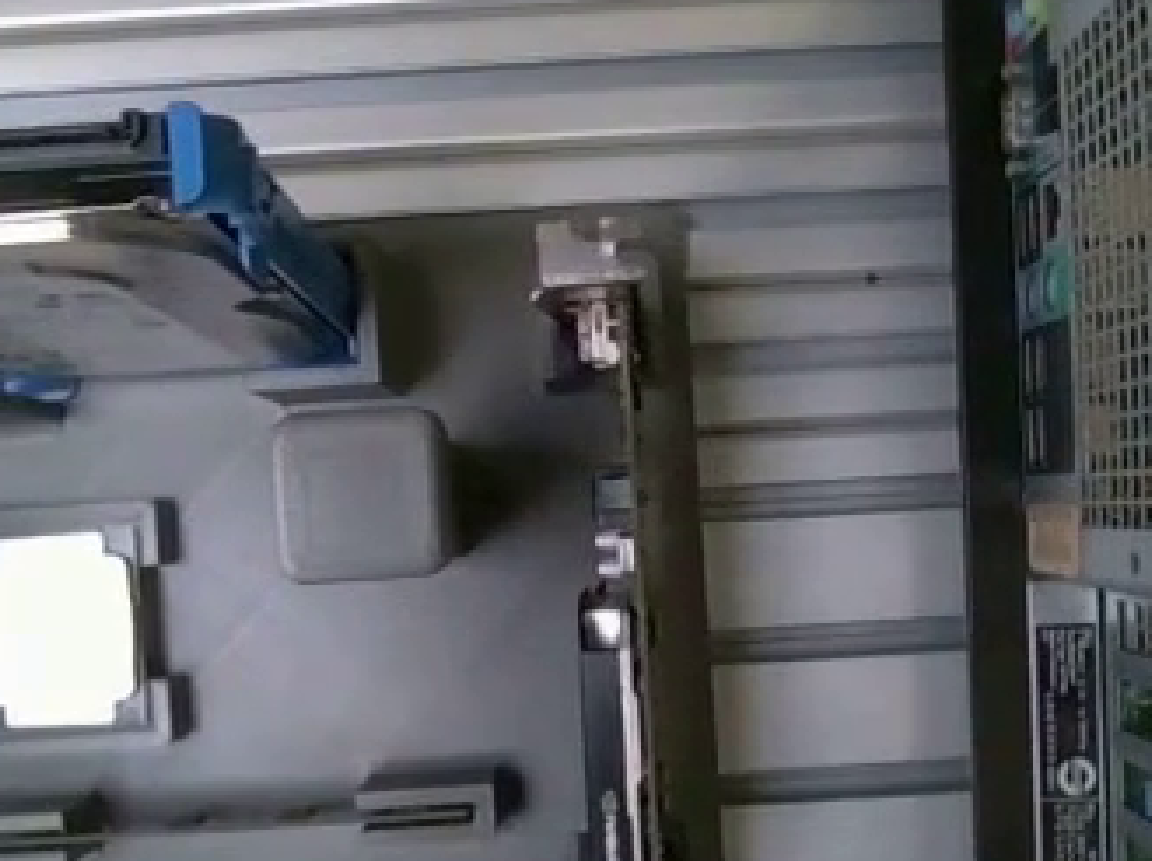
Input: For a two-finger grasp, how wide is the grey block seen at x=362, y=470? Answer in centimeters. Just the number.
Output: 2.9
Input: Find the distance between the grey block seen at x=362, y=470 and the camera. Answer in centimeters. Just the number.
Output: 23.4
